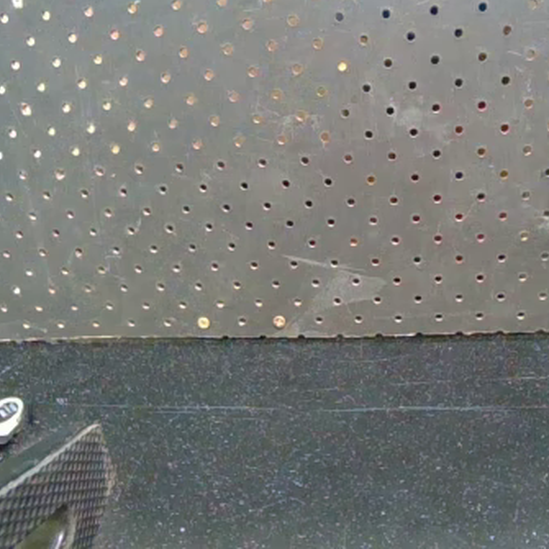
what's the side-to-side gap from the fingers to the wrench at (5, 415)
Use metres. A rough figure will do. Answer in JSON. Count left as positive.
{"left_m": 0.22}
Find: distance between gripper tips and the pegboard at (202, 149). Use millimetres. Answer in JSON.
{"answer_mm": 263}
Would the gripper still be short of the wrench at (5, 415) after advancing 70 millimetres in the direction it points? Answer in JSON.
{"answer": true}
